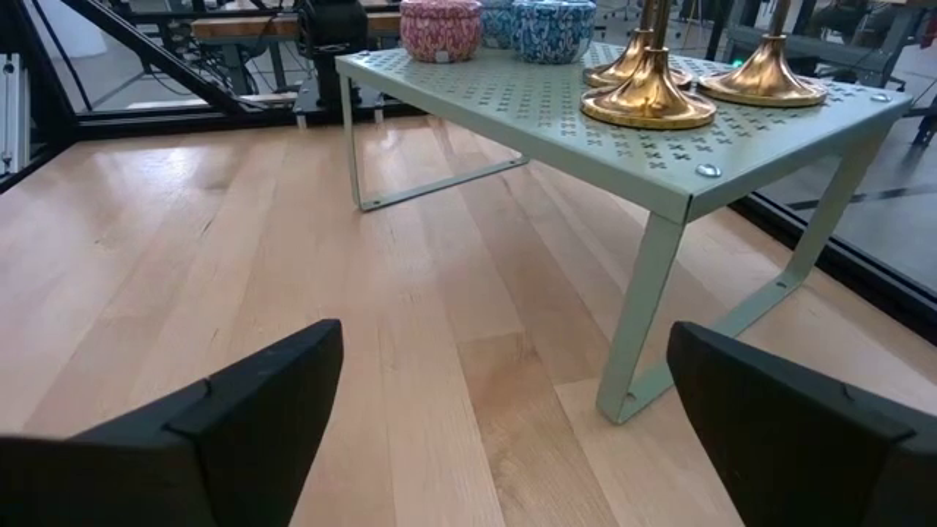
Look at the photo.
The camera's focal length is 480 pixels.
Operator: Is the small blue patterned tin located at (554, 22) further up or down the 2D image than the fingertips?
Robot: Up
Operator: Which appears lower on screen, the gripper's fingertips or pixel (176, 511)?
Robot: Pixel (176, 511)
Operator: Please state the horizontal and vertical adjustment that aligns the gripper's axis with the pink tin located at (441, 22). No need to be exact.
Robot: Left 3 centimeters and up 10 centimeters
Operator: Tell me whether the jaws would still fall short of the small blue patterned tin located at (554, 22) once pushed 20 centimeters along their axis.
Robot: Yes
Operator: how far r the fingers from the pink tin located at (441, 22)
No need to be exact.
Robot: 31 centimeters
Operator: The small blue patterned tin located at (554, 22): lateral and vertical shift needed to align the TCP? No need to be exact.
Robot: Right 5 centimeters and up 10 centimeters
